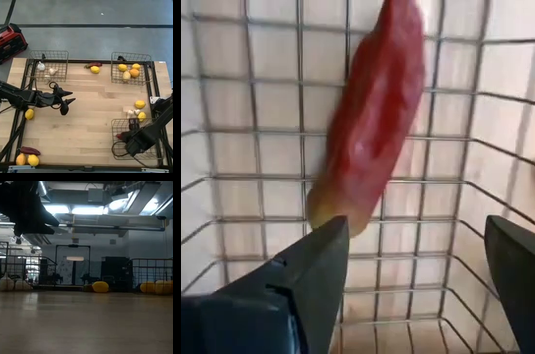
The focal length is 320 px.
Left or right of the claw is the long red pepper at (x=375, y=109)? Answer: Left.
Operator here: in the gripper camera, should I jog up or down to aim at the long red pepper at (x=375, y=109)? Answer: Up.
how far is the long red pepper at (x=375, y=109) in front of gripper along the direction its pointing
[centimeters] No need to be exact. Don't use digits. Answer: Six centimetres.
